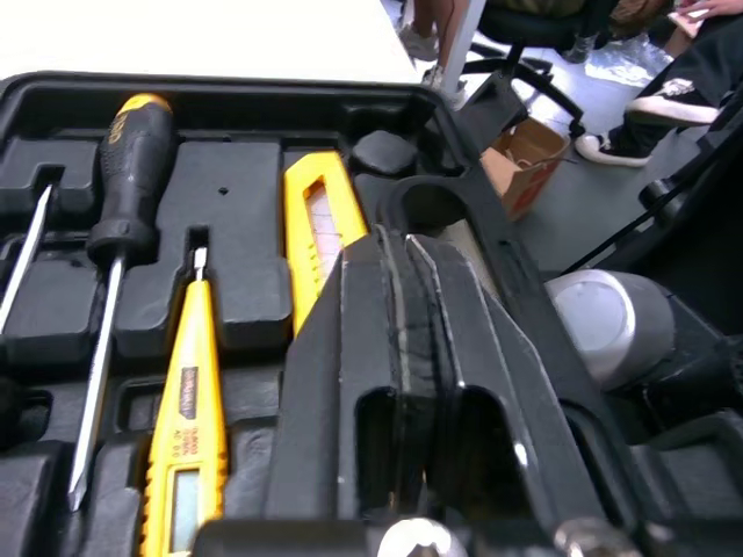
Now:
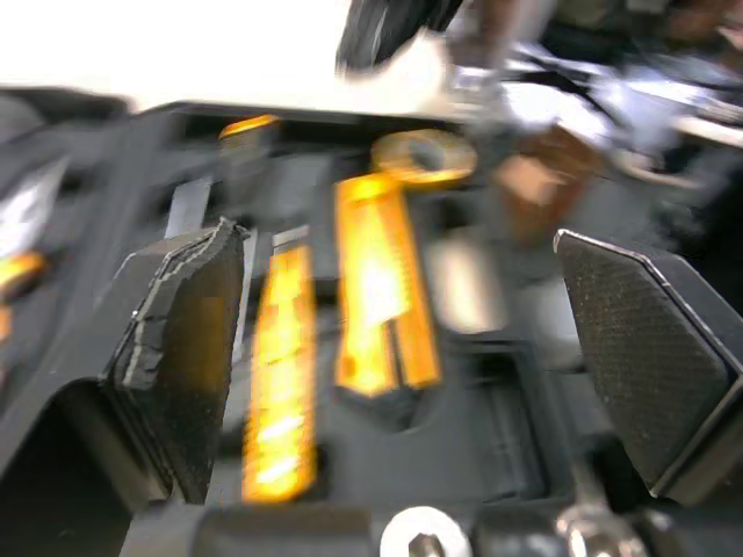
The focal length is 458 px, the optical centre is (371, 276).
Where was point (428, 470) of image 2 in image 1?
out of view
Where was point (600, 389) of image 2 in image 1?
on the gripper
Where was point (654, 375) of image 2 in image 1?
on the gripper
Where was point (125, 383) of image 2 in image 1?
on the gripper
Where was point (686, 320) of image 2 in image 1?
on the gripper
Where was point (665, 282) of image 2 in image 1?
on the gripper
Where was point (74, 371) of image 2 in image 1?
on the gripper
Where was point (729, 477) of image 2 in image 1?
on the gripper
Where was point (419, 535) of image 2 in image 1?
on the gripper
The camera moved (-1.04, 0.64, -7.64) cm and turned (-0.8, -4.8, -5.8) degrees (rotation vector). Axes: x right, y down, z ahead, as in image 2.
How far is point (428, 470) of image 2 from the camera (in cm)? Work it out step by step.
Match in image 1: out of view, so can't triangulate
Depth ≈ 17.1 cm
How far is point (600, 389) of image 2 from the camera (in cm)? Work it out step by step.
Match in image 1: it moves with the camera, so can't triangulate
Depth ≈ 8.5 cm
